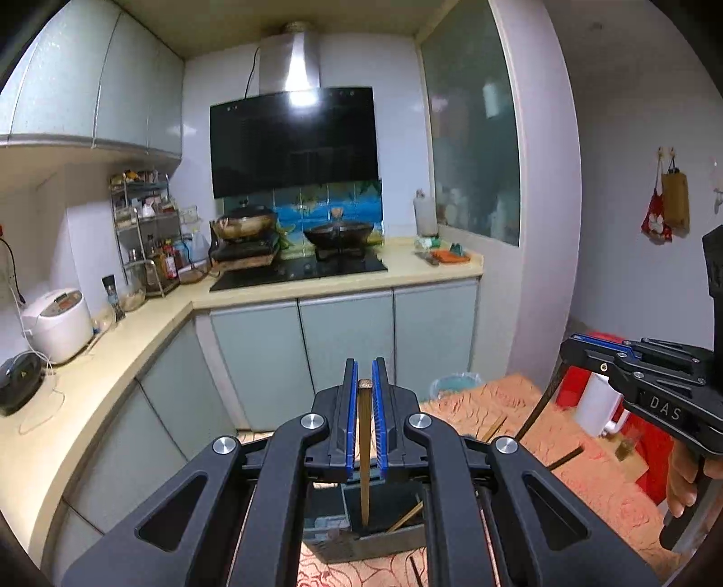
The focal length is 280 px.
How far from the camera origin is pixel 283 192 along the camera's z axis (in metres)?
1.377

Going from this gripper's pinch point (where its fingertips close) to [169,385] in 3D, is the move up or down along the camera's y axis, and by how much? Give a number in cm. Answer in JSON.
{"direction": "down", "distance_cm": 24.2}

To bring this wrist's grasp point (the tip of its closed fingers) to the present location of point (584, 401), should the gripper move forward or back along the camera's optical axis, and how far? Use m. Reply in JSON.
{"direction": "forward", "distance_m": 0.472}

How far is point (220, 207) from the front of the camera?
1.344 metres

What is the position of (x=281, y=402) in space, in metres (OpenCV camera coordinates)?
(-0.364, 0.473, 1.185)

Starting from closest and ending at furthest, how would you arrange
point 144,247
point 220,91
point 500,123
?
1. point 500,123
2. point 144,247
3. point 220,91

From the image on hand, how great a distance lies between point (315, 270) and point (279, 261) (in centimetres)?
26.2

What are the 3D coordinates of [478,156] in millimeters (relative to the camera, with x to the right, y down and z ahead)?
(483, -588, 966)

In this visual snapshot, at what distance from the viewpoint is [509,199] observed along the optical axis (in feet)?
2.738

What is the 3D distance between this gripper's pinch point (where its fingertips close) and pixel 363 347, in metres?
1.020

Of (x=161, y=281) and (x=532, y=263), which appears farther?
(x=161, y=281)

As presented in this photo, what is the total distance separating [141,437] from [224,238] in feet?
2.851

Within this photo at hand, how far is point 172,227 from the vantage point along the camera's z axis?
4.061 ft

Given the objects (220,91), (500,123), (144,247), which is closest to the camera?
(500,123)

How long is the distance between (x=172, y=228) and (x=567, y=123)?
1.895 m

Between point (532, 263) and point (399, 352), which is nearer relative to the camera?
point (532, 263)

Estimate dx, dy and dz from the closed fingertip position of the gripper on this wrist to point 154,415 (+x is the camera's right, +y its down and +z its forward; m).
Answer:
(-0.597, 0.300, 0.462)

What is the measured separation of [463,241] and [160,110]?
1.657 metres

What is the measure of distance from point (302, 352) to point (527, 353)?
91.1cm

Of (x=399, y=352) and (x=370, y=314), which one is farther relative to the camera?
(x=399, y=352)

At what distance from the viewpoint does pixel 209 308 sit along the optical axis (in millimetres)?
973

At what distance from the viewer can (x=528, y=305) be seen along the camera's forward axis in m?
0.870

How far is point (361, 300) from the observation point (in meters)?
1.060

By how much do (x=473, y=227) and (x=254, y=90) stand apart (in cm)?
134.1

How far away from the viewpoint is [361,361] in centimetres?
116.1

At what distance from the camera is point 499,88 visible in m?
0.683

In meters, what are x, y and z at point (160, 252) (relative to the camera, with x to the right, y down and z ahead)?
(-0.966, -0.229, 1.078)
